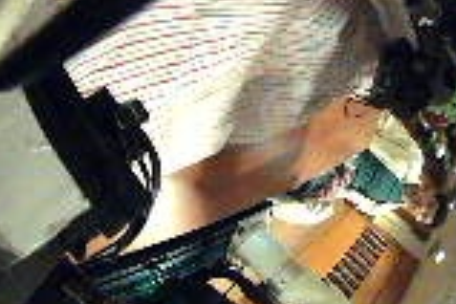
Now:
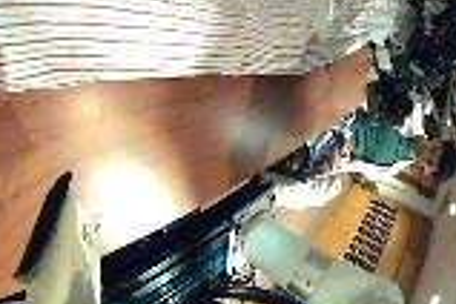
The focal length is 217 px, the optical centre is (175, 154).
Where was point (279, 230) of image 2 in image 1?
[270, 237]
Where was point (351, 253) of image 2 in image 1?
[333, 274]
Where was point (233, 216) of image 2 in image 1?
[239, 222]
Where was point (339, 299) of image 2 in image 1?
[302, 300]
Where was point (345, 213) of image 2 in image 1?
[338, 236]
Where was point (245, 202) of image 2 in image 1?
[251, 213]
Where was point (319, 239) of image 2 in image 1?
[306, 253]
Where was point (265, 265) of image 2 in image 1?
[253, 262]
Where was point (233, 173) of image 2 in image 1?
[249, 199]
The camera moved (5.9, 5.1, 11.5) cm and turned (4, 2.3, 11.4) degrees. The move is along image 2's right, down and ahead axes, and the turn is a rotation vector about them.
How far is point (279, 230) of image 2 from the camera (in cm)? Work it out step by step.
Match in image 1: (270, 237)
Lens distortion: too large to triangulate
Estimated depth ≈ 35.6 cm
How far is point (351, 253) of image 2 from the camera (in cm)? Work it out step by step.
Match in image 1: (333, 274)
Lens distortion: too large to triangulate
Estimated depth ≈ 375.7 cm
